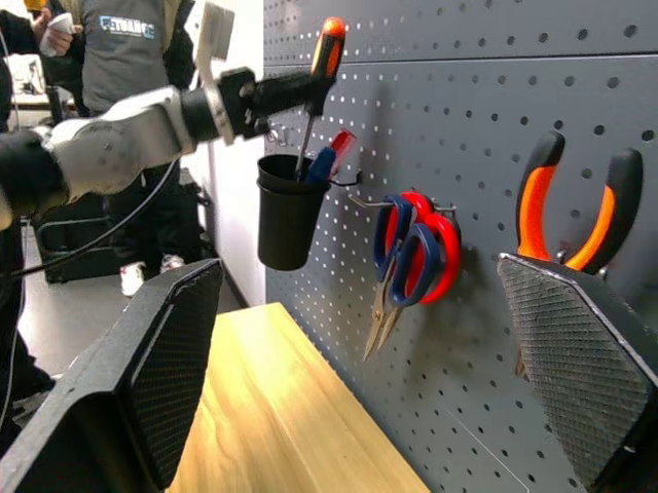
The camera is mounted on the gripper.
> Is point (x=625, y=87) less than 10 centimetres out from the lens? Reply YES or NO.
NO
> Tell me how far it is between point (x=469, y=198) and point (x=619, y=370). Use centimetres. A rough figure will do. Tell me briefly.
distance from point (x=469, y=198) to point (x=619, y=370) is roughly 25 centimetres
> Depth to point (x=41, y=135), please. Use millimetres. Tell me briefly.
The camera sees point (x=41, y=135) at a depth of 320 millimetres.
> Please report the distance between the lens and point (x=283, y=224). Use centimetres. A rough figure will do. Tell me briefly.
Seen from the camera, point (x=283, y=224) lies at a depth of 44 centimetres.
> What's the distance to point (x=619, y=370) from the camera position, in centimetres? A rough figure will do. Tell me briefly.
Seen from the camera, point (x=619, y=370) lies at a depth of 6 centimetres.
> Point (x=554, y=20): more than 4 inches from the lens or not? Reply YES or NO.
YES
